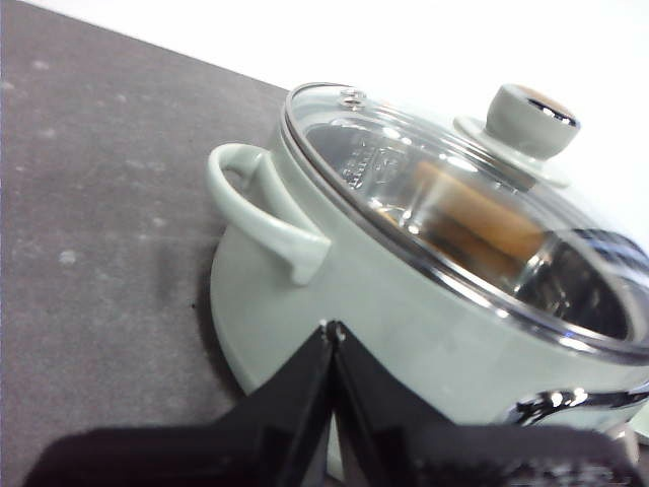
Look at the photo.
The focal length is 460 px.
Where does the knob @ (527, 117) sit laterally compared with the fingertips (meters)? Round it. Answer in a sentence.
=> The left/right gap between the gripper fingers and the knob @ (527, 117) measures 0.10 m to the right.
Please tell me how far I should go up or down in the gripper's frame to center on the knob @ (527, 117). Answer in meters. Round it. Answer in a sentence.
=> In the gripper frame, the vertical correction needed to align with the knob @ (527, 117) is 0.05 m up.
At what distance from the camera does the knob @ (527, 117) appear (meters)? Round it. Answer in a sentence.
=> Along the camera's viewing axis, the knob @ (527, 117) is 0.23 m out.
